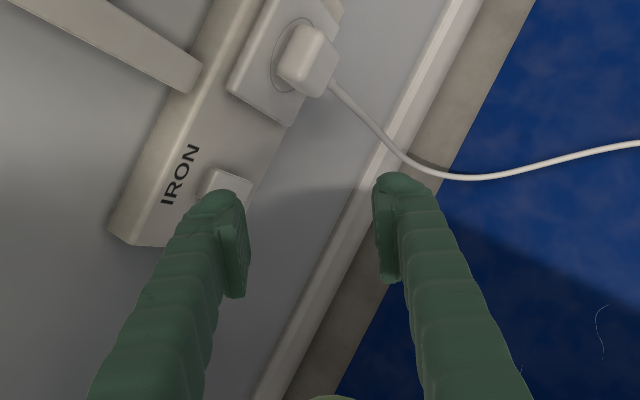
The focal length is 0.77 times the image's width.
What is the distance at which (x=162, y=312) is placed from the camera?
0.136 metres

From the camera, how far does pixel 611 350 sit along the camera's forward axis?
60.1cm

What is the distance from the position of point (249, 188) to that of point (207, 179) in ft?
0.121

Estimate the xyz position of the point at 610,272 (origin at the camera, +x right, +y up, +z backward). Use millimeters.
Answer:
(356, -89, -612)

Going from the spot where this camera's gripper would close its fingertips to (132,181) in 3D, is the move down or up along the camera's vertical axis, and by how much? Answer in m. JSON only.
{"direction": "up", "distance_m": 0.023}

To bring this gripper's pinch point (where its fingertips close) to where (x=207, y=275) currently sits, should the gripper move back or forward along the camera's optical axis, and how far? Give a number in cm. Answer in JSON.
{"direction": "back", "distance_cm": 6.5}

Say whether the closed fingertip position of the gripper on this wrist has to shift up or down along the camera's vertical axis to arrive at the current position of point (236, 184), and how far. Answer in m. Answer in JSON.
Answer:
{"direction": "up", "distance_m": 0.023}

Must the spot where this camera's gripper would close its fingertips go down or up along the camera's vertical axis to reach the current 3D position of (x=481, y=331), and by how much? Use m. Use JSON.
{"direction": "down", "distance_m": 0.017}

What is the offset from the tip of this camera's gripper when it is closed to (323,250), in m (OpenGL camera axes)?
(0.009, -0.053, -0.414)

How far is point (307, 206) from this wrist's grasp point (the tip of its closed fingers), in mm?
313

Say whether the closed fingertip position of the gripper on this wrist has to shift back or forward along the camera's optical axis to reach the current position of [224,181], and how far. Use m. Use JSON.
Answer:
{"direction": "forward", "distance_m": 0.092}

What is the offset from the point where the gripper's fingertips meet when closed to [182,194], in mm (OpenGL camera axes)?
(-81, 16, -79)

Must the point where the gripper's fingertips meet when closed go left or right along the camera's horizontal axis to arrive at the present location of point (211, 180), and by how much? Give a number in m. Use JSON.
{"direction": "left", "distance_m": 0.065}

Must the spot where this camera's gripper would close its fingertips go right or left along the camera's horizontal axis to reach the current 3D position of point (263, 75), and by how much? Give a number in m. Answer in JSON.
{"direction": "left", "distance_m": 0.031}

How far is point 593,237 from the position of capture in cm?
62.3

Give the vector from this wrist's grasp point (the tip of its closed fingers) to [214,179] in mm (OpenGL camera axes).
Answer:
(-63, 25, -85)

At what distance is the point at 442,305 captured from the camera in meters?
0.125

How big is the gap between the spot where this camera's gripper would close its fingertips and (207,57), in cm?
12.5
